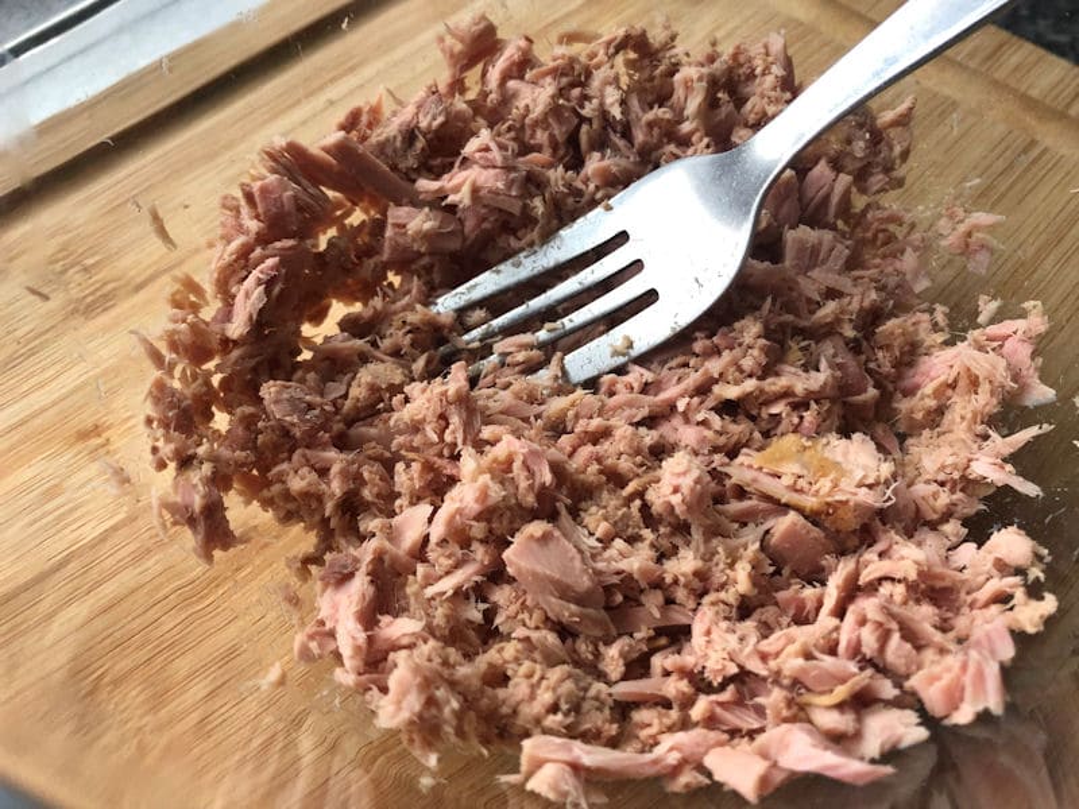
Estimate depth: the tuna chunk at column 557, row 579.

Maybe 25.7 cm.

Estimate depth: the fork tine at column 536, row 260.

Maybe 30.0 cm.

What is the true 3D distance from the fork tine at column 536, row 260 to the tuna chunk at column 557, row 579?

Roughly 7.3 cm in a straight line.

